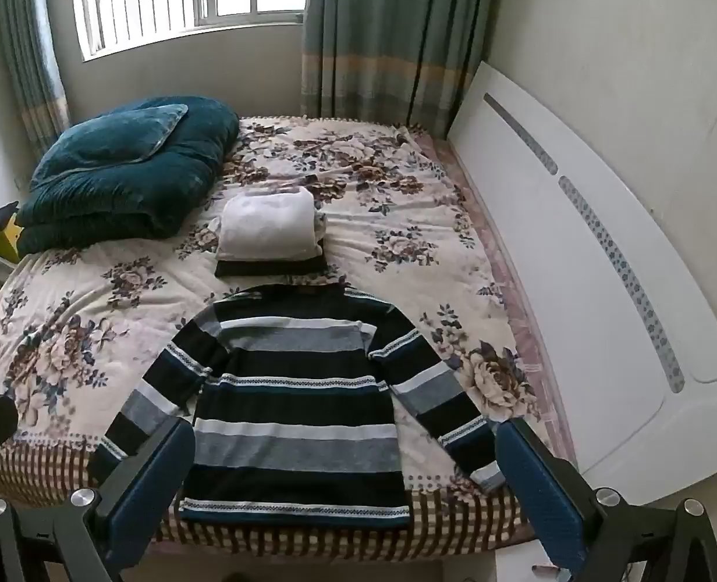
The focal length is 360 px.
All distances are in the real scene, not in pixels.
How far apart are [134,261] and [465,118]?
1380 millimetres

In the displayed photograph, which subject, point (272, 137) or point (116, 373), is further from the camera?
point (272, 137)

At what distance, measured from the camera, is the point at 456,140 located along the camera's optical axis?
145.4cm

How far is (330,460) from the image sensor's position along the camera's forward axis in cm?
56.8

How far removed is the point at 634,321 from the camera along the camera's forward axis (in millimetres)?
526

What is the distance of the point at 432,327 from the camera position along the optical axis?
79.6 centimetres

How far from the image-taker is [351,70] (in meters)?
1.358

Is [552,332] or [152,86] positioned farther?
[152,86]

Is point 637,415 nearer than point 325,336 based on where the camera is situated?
Yes

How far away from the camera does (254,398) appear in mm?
635

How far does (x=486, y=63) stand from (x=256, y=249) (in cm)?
124.8

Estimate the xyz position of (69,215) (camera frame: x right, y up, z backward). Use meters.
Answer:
(-0.810, 0.231, -0.743)

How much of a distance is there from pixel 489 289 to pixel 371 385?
1.422 feet

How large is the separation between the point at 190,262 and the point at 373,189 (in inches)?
23.49

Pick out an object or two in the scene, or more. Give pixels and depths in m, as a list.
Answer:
- white headboard [599, 282]: 0.636 m

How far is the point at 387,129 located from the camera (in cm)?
142.9

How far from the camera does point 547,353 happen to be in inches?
30.41

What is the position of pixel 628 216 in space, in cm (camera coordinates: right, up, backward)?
(55.2, 16.3, -56.4)
